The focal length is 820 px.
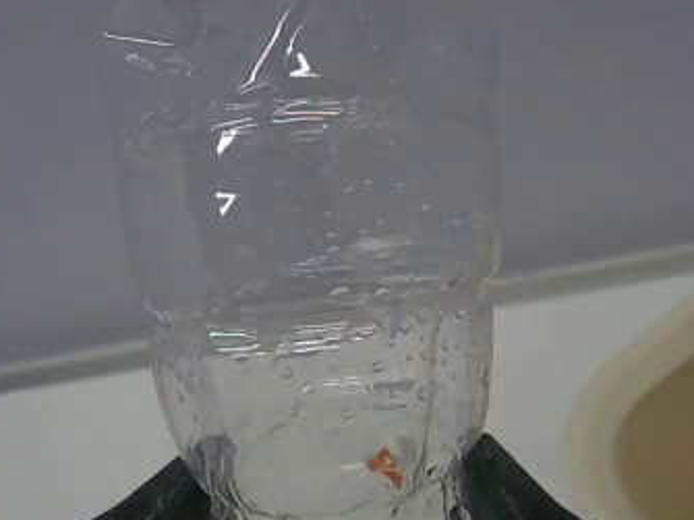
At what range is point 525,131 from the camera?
1.947 ft

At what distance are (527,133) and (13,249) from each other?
0.443 m

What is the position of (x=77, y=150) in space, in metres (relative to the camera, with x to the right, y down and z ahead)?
(-0.203, -0.082, 0.637)

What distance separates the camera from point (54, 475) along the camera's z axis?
0.717 m

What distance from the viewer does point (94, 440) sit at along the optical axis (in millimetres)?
732

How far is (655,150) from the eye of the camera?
593 mm

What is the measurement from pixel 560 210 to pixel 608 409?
0.383m

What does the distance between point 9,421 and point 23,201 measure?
24.1 cm

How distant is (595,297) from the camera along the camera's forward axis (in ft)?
2.130

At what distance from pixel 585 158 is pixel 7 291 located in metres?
0.520

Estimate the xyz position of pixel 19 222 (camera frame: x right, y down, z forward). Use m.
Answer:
(-0.272, -0.030, 0.696)

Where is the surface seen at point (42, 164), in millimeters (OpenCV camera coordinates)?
(-234, -72, 650)

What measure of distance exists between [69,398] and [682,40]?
23.91 inches

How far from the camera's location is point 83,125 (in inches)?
24.45

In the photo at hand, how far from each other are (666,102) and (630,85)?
2.9cm

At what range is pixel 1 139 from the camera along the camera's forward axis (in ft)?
2.089

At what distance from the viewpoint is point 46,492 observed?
0.705 metres

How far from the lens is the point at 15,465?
745mm
